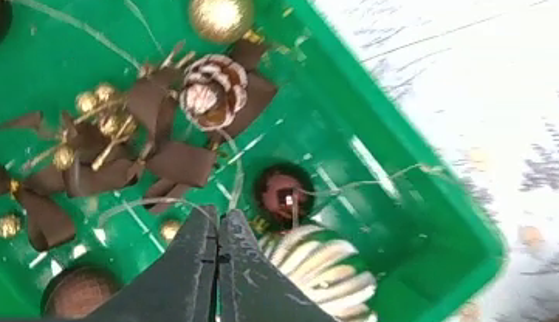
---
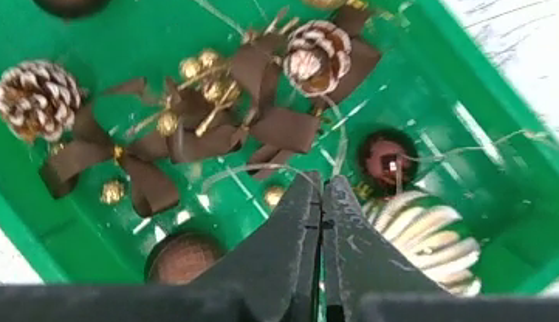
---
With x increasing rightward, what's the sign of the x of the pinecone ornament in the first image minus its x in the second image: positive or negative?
negative
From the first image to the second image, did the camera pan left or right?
left
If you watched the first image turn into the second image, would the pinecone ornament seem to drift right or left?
right
